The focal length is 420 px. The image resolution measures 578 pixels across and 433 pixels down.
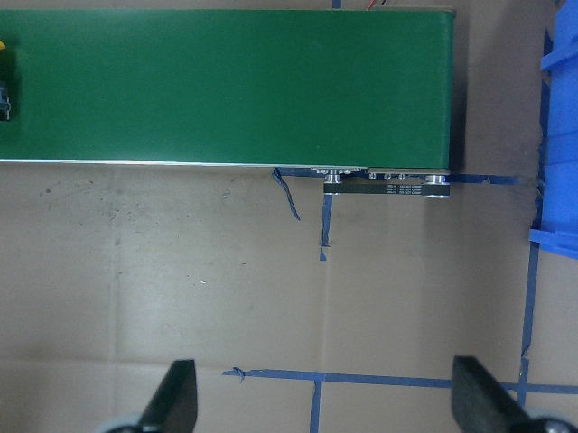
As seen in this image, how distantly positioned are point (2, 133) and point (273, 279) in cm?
32.2

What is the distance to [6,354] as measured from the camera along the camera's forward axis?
0.510 metres

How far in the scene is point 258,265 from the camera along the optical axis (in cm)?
49.1

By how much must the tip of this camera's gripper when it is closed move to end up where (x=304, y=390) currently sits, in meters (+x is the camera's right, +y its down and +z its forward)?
(0.005, 0.148, 0.337)

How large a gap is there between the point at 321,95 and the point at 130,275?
0.993ft

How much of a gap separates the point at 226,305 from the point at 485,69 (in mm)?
398

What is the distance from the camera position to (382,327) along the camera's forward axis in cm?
48.9

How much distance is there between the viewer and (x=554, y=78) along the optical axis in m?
0.457

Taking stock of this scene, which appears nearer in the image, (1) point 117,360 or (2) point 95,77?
(2) point 95,77

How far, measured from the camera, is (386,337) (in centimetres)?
49.0

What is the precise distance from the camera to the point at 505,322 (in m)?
0.483

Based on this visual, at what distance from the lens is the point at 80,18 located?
415 millimetres

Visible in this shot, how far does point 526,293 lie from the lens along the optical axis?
0.481m

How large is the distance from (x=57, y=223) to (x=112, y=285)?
9.8cm

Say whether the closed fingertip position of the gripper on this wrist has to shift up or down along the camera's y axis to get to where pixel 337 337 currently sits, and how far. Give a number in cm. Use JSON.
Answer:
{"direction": "down", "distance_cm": 8.5}

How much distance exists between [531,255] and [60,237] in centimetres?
54.8

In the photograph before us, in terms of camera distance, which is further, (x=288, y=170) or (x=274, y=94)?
(x=288, y=170)

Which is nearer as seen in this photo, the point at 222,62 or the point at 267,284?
the point at 222,62

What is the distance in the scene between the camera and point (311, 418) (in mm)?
499

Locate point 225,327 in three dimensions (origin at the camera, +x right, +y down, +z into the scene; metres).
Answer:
(-0.077, 0.131, 0.497)

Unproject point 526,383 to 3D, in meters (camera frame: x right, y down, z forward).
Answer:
(0.273, 0.195, 0.486)

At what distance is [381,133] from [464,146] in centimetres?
12.5

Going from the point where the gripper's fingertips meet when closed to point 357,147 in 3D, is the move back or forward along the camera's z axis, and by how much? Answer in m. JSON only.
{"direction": "forward", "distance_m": 0.249}

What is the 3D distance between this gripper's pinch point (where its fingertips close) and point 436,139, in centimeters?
30.9

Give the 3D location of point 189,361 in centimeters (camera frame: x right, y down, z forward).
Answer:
(-12.1, 17.3, 50.1)
